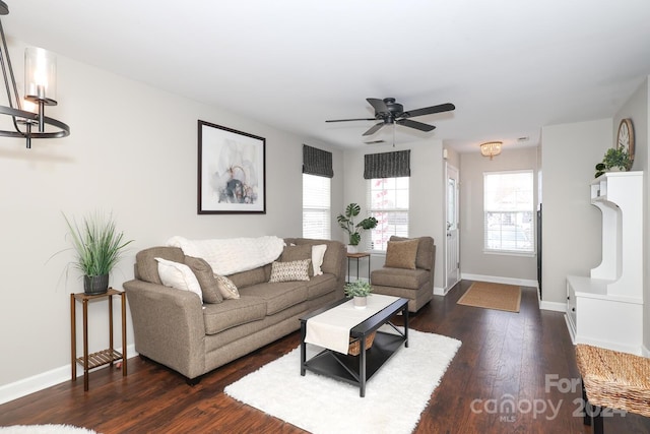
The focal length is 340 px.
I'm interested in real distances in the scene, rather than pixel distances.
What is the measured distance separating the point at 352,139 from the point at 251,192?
83.4 inches

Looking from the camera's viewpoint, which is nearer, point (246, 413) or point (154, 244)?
point (246, 413)

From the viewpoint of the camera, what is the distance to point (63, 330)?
2764mm

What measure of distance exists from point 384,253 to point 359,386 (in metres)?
3.88

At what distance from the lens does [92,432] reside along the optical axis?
2.09 metres

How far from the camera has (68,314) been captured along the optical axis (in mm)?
2785

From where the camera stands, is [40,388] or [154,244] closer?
[40,388]

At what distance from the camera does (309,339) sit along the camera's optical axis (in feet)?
8.93

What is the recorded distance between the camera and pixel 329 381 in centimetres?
269

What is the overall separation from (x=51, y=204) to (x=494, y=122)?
16.2ft

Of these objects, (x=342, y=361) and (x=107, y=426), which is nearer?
(x=107, y=426)

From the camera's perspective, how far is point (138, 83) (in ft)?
10.6

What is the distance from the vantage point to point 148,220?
3.34 meters

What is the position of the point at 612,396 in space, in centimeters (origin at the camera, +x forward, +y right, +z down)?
(184, 156, 97)

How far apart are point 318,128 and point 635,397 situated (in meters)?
4.25

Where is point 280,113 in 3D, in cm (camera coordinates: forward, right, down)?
(420, -55, -128)

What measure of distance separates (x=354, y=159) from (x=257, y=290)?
368cm

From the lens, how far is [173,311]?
267 centimetres

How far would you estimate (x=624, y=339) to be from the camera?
3383 mm

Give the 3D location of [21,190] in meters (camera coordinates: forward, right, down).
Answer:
(2.54, -2.26, -0.20)

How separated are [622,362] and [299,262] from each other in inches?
119

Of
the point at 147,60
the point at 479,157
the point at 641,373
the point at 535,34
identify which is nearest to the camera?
the point at 641,373

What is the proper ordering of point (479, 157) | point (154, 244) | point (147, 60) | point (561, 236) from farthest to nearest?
point (479, 157) → point (561, 236) → point (154, 244) → point (147, 60)
